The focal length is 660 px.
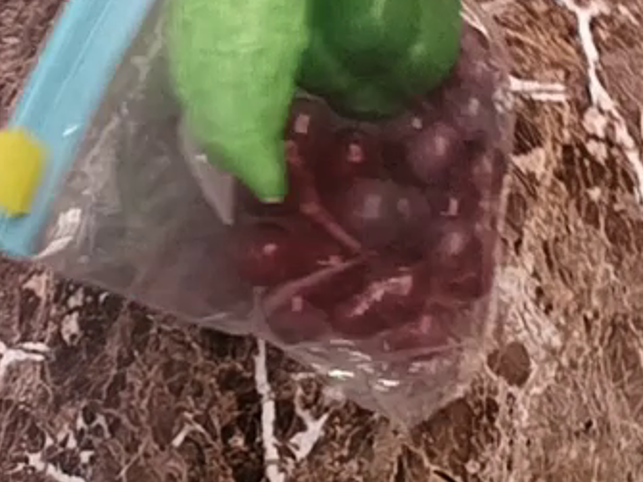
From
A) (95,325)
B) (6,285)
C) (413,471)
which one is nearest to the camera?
(413,471)

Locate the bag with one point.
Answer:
[290, 120]

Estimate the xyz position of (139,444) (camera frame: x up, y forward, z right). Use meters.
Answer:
(-0.088, 0.266, -0.078)

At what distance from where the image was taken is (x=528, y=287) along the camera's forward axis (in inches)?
9.70

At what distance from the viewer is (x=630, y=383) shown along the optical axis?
22.1 cm

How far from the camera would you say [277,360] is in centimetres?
26.5

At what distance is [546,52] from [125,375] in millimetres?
241

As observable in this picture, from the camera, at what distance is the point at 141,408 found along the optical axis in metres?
0.273

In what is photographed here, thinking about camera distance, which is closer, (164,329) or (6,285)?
(164,329)

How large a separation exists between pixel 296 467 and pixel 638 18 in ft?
0.826

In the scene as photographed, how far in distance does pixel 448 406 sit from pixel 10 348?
216 millimetres

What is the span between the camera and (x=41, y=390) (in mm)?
291

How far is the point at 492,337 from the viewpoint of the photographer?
0.797ft

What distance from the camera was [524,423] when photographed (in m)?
0.227

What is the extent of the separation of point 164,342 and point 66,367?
5.5 centimetres

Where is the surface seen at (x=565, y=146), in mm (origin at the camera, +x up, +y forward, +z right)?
(40, 264, 103)

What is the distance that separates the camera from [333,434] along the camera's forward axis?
0.246 m

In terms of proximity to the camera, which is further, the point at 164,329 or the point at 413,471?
the point at 164,329
